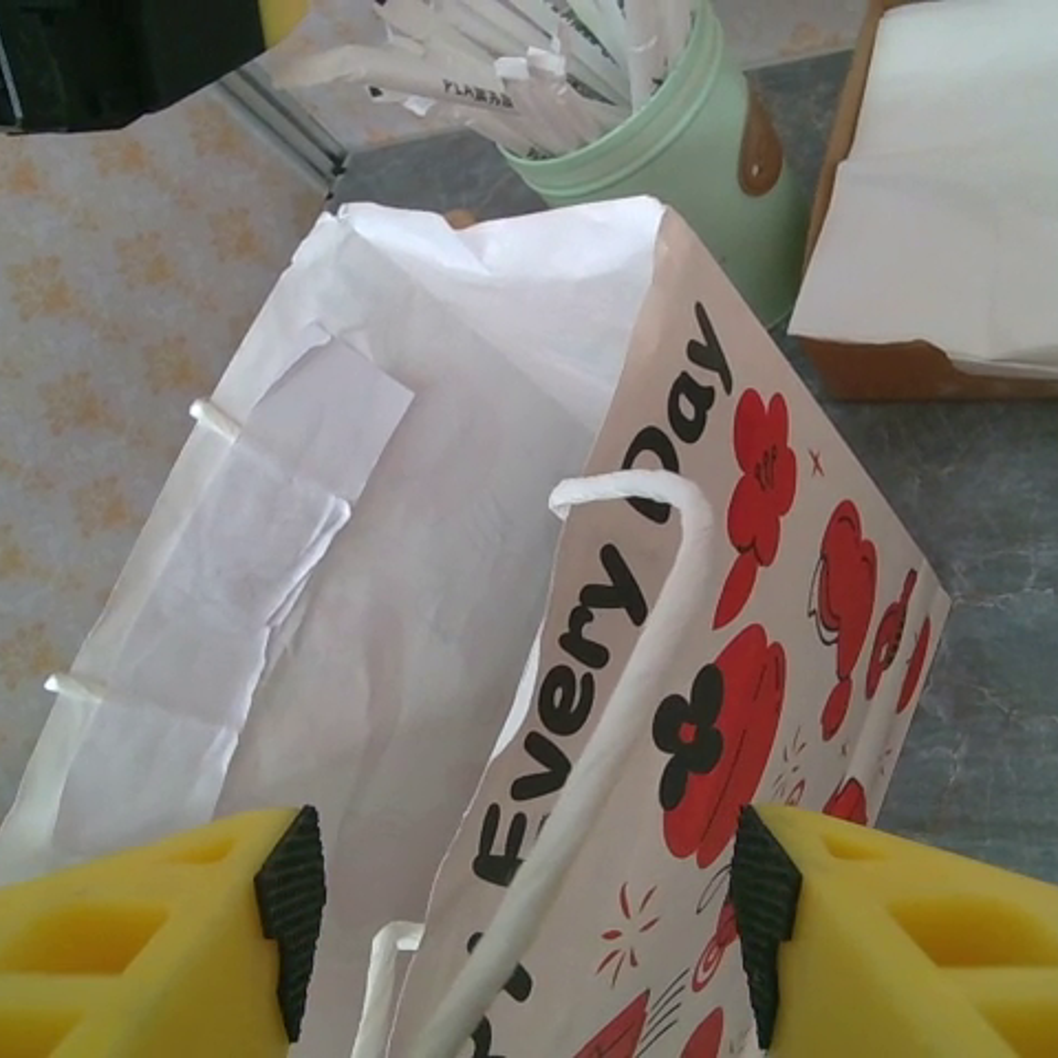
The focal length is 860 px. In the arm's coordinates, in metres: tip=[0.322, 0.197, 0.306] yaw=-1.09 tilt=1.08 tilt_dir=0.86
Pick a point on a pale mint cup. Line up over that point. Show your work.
Pale mint cup: at (679, 142)
Where the gripper would land: (998, 950)
Gap right in the picture: about -0.024 m
Gap up in the picture: about 0.300 m
Picture right, in the arm's axes = (cos(yaw), sin(yaw)) = (cos(-1.09), sin(-1.09)) = (0.462, -0.887)
Picture up, in the arm's axes = (-sin(yaw), cos(yaw)) = (0.887, 0.462)
Move = gap right * picture right + gap up * picture up = -0.024 * (0.462, -0.887) + 0.300 * (0.887, 0.462) = (0.255, 0.160) m
Goal = tip + move = (0.322, 0.197) + (0.255, 0.160) = (0.577, 0.357) m
Distance to move = sqrt(0.255^2 + 0.160^2) = 0.301 m
Already lined up (within 0.02 m)? 0.301 >= 0.02, so no
